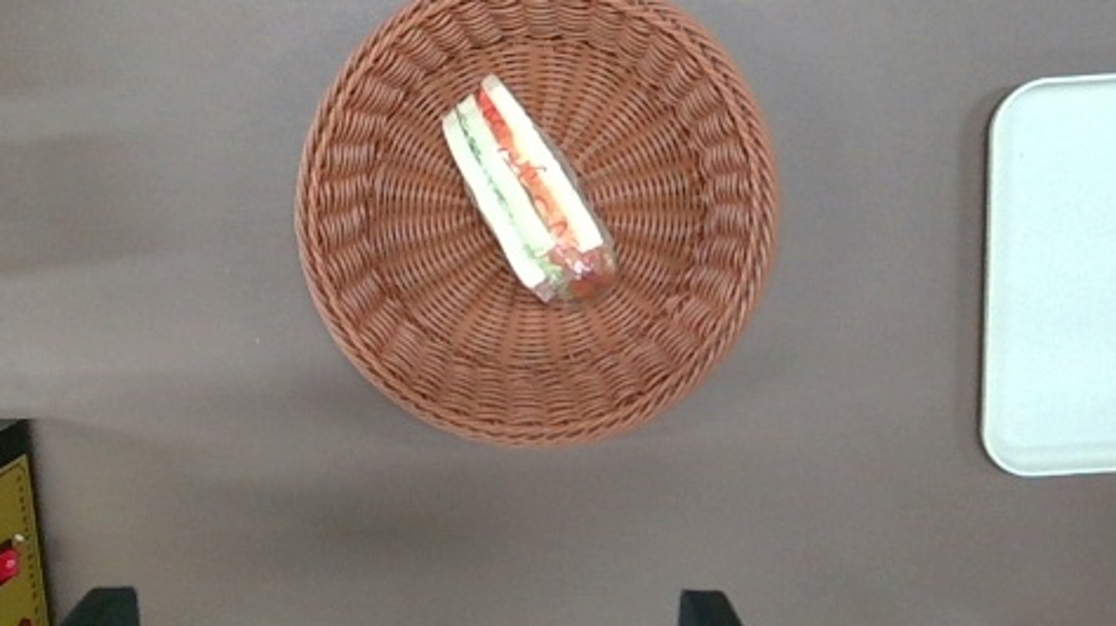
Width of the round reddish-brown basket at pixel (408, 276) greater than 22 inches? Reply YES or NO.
NO
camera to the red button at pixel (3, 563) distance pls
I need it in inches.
24 inches
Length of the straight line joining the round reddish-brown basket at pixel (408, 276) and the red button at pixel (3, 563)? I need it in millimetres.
330 millimetres
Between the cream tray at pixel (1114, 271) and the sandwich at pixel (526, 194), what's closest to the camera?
the sandwich
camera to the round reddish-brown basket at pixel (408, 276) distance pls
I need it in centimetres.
61 centimetres
